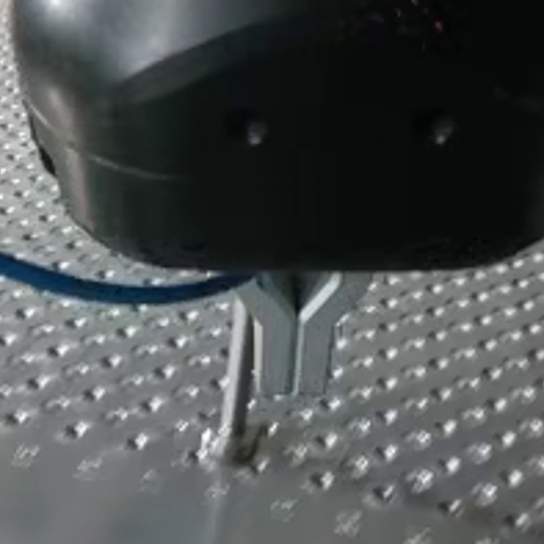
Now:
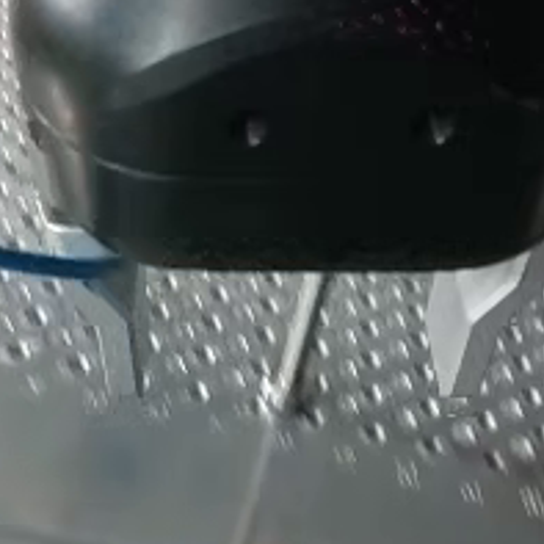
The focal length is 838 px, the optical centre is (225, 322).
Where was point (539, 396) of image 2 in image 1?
[512, 437]
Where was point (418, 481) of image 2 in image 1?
[362, 532]
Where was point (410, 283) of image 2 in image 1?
[384, 323]
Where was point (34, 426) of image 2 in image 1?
out of view
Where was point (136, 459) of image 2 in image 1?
[56, 515]
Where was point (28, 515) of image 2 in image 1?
out of view
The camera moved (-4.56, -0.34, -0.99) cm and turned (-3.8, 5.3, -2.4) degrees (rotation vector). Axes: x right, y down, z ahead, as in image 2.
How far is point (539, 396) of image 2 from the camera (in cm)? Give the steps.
Match in image 1: (512, 437)
Lens distortion: small
Without the rotation = (512, 437) rotated by (3.8, -5.3, 2.4) degrees = (422, 388)
Shift in x = 422 − 539 = -117 px
Pixels from centre = 422 − 225 = 197 px
Depth = (focal length × move right − pixels from centre × move ahead) / shift = (838 × (-4.56) − 197 × (-0.99)) / (-117) = (-3821.28 − (-195.03)) / (-117) = -3626.25 / (-117) = 31.0 cm
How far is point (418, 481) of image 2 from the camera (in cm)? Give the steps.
Match in image 1: (362, 532)
Lens distortion: small
Without the rotation = (362, 532) rotated by (3.8, -5.3, 2.4) degrees = (274, 476)
Shift in x = 274 − 418 = -144 px
Pixels from centre = 274 − 225 = 49 px
Depth = (focal length × move right − pixels from centre × move ahead) / shift = (838 × (-4.56) − 49 × (-0.99)) / (-144) = (-3821.28 − (-48.51)) / (-144) = -3772.77 / (-144) = 26.2 cm
